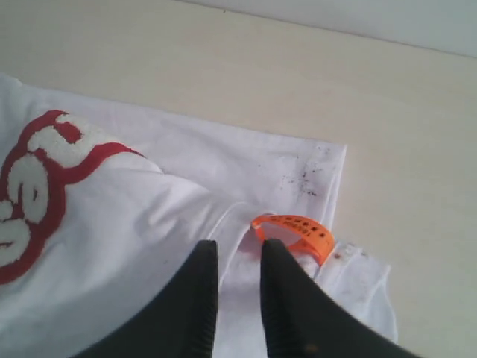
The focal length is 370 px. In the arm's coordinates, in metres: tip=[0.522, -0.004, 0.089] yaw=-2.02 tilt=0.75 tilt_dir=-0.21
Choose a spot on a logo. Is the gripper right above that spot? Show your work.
Logo: at (58, 149)
Going straight down, the gripper lands at: (276, 287)
Error right in the picture ≈ -0.170 m
Error up in the picture ≈ 0.104 m
Picture right, in the arm's axes = (cos(yaw), sin(yaw)) = (cos(-2.02), sin(-2.02)) = (-0.434, -0.901)
Picture up, in the arm's axes = (-sin(yaw), cos(yaw)) = (0.901, -0.434)
Move = error right · picture right + error up · picture up = -0.170 · (-0.434, -0.901) + 0.104 · (0.901, -0.434) = (0.167, 0.108) m
New position = tip + move = (0.522, -0.004) + (0.167, 0.108) = (0.689, 0.104) m
Length of the move = √(0.167² + 0.108²) = 0.199 m
Lined up (within 0.02 m)? 0.199 ≥ 0.02, so no
